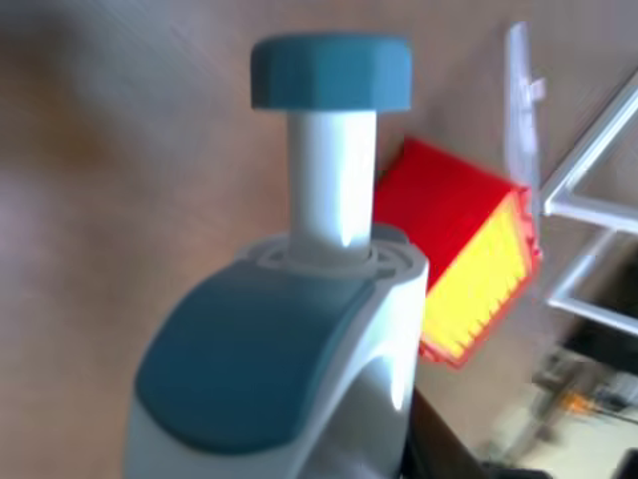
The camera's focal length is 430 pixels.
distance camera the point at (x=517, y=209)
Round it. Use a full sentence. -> The point at (x=517, y=209) lies at roughly 8 in from the camera.
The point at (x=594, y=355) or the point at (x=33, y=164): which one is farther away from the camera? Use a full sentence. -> Of the pair the point at (x=594, y=355) and the point at (x=33, y=164), the one farther out is the point at (x=594, y=355).
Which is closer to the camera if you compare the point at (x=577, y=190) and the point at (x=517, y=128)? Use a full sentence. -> Between the point at (x=517, y=128) and the point at (x=577, y=190), the nearer to the camera turns out to be the point at (x=517, y=128).
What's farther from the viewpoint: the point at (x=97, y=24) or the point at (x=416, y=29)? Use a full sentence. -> As for the point at (x=97, y=24) and the point at (x=416, y=29), the farther away is the point at (x=416, y=29).
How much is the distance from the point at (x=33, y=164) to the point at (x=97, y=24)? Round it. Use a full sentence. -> The distance from the point at (x=33, y=164) to the point at (x=97, y=24) is 2 in.
